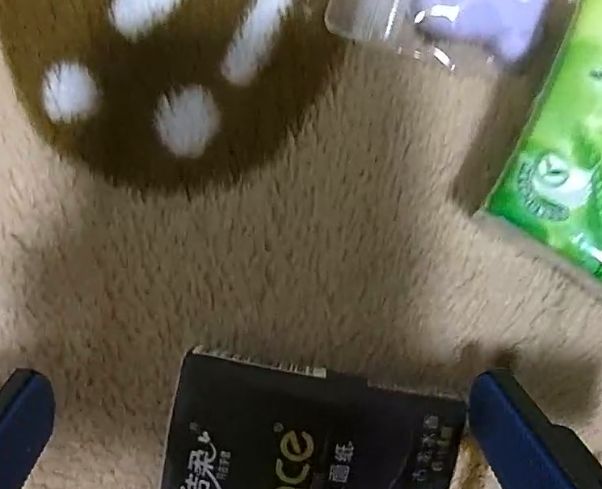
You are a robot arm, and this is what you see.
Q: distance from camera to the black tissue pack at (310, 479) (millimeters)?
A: 97 mm
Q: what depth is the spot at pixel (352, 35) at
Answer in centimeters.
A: 11.9 cm
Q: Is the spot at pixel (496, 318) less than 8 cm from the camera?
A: no
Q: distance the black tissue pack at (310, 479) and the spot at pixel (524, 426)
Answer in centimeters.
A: 4.5 cm
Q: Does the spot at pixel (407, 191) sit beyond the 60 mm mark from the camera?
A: yes
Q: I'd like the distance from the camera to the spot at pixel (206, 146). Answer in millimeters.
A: 122 mm
